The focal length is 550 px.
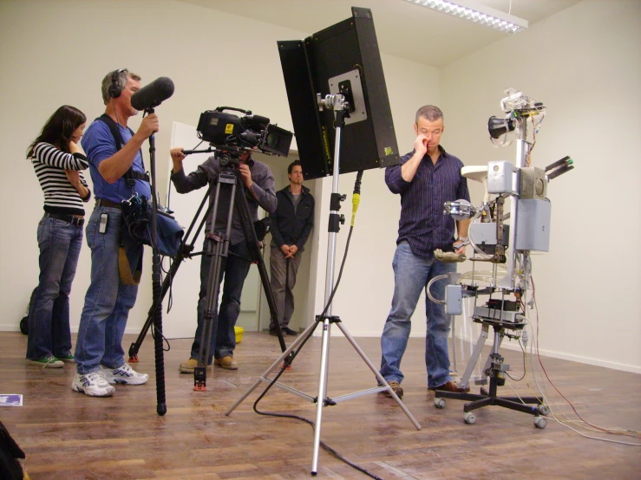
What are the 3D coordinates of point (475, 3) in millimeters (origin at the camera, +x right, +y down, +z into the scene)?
(1276, -1942, 4480)

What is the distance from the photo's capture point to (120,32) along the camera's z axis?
4.65 metres

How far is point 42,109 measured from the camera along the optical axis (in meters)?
4.39

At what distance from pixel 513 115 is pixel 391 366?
4.23ft

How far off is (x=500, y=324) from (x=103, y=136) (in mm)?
1829

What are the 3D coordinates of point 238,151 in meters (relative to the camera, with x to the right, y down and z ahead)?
(-0.40, -0.43, 2.63)

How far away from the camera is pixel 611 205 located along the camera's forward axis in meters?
4.32

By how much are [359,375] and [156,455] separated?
1.76 meters

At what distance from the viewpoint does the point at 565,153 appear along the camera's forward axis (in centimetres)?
471

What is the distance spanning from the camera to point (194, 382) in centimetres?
245

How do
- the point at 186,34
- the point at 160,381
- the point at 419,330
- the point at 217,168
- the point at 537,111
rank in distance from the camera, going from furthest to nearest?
the point at 419,330 → the point at 186,34 → the point at 217,168 → the point at 537,111 → the point at 160,381

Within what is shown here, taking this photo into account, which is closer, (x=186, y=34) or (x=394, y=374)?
(x=394, y=374)

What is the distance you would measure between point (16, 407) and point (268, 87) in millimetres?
3937

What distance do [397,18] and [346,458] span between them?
4.48 metres

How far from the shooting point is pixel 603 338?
427 centimetres

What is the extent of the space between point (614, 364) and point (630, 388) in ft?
2.98

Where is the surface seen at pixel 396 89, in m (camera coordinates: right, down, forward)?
(0.85, -1.67, 6.06)

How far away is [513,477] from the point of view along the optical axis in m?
1.61

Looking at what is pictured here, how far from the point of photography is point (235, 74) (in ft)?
16.8

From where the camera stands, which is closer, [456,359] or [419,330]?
[456,359]

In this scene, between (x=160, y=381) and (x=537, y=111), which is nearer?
(x=160, y=381)

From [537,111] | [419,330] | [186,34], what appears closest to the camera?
[537,111]

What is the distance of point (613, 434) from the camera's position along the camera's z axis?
86.2 inches
